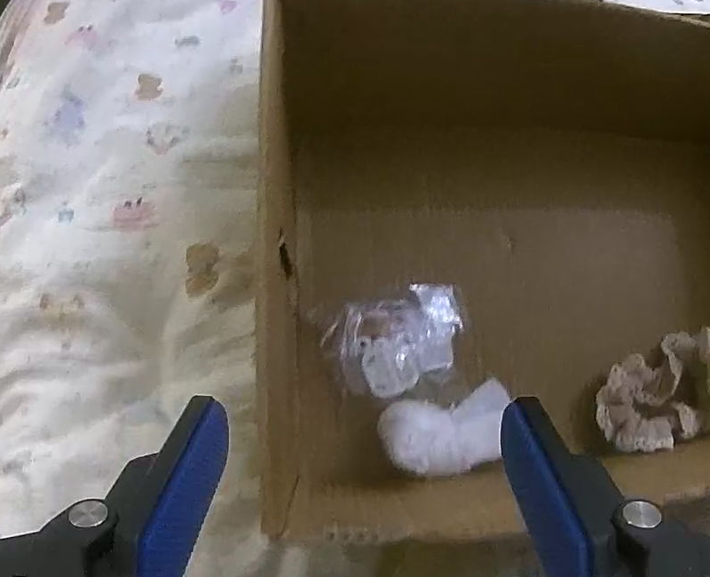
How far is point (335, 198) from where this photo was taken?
0.870 feet

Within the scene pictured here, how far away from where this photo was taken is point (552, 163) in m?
0.275

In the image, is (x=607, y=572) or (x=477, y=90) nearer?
(x=607, y=572)

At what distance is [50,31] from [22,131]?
3.91 inches

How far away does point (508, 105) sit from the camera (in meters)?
0.256

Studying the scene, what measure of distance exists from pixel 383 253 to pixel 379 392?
68mm

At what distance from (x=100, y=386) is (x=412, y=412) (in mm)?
149

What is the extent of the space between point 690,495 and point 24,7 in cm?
51.7

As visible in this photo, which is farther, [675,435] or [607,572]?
[675,435]

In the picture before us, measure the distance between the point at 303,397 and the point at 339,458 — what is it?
0.032 meters

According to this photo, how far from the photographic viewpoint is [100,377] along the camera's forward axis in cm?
24.6

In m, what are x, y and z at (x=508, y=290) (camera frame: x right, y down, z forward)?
(0.075, 0.001, 0.259)

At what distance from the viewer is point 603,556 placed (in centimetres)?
6.8

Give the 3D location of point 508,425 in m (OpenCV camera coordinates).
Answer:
(0.033, 0.030, 0.112)

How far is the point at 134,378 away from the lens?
0.254 metres

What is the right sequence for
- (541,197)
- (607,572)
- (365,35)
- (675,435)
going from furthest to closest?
1. (541,197)
2. (675,435)
3. (365,35)
4. (607,572)

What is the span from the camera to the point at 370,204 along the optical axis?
26.5 centimetres

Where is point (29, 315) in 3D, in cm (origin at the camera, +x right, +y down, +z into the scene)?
(-16.5, 1.6, 24.3)

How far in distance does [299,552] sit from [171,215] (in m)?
0.187

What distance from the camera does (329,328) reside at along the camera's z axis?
25.0 centimetres

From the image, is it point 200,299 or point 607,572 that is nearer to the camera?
point 607,572

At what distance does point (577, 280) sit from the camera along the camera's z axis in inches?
10.30

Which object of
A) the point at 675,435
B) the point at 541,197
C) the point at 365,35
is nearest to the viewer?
the point at 365,35
